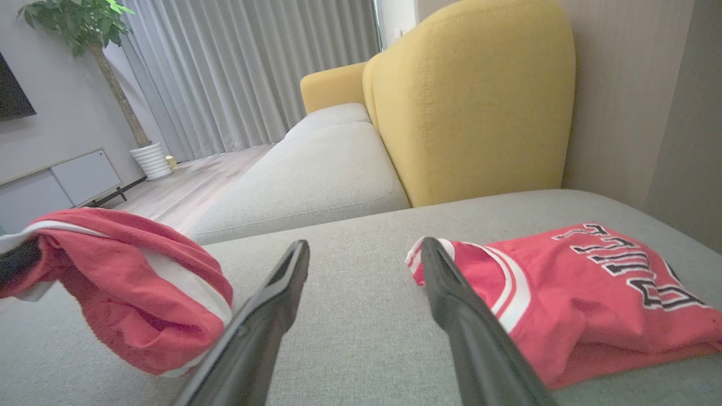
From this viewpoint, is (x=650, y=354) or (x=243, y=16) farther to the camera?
(x=243, y=16)

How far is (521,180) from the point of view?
22.35 inches

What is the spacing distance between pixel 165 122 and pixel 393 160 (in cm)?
397.6

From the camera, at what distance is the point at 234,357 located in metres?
0.064

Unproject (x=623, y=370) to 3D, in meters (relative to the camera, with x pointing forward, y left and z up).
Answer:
(0.191, -0.190, -0.105)

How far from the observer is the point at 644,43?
37.5 centimetres

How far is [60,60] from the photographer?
240.1 cm

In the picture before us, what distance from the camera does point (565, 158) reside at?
559mm

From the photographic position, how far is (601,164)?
0.492 m

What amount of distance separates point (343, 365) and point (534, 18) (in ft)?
1.948

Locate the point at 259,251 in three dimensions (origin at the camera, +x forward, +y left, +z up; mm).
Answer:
(438, 161, -40)

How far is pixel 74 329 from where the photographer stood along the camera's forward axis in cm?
35.0

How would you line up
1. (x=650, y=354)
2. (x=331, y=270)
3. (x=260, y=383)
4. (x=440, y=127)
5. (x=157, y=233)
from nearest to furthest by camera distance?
(x=260, y=383) < (x=650, y=354) < (x=157, y=233) < (x=331, y=270) < (x=440, y=127)

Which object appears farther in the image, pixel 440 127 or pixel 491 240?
pixel 440 127

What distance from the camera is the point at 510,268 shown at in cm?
24.0

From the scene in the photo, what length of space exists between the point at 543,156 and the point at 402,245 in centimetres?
39.0

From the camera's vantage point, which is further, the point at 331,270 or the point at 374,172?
the point at 374,172

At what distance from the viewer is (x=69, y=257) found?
0.652 ft

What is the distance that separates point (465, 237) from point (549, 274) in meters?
0.139

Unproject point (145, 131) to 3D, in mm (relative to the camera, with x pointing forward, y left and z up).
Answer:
(3290, 2612, 1142)

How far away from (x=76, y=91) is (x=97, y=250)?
146.39 inches

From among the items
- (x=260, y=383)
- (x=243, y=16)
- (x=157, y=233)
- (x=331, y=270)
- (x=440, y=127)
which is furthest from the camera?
(x=243, y=16)

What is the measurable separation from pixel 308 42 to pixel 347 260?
3693mm
